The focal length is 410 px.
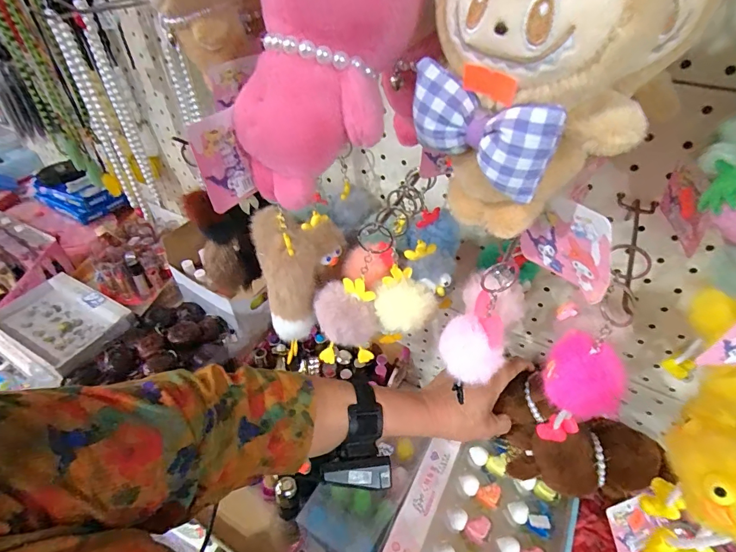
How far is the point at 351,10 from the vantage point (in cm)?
17.2

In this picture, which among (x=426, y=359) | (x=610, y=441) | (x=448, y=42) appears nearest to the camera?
(x=448, y=42)

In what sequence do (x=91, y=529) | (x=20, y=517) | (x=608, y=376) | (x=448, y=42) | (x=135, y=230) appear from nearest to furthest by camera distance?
1. (x=448, y=42)
2. (x=20, y=517)
3. (x=91, y=529)
4. (x=608, y=376)
5. (x=135, y=230)

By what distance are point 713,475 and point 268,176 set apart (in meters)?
0.28

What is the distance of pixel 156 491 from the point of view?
281mm

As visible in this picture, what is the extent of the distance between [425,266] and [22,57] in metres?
0.60

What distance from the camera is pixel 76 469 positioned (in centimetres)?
23.2

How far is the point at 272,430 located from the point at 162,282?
0.41 m

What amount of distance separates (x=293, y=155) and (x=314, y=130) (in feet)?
0.05

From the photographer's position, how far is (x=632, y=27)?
0.436ft

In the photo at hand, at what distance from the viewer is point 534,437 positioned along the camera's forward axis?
462 millimetres

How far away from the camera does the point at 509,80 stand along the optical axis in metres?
0.15

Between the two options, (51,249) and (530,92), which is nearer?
(530,92)

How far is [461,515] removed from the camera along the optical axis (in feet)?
1.49

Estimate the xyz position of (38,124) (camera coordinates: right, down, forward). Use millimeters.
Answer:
(-568, -261, 709)

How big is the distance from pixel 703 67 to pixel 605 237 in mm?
184

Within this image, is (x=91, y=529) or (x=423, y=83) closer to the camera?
(x=423, y=83)

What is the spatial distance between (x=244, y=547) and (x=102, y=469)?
0.35m

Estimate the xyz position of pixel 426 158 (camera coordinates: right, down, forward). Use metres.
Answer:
(0.044, -0.087, 0.304)

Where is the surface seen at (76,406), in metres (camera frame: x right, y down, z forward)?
(-0.180, 0.081, 0.255)

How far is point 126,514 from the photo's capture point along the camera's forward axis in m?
0.27

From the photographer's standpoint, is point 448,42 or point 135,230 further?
point 135,230

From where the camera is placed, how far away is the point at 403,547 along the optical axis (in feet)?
1.42
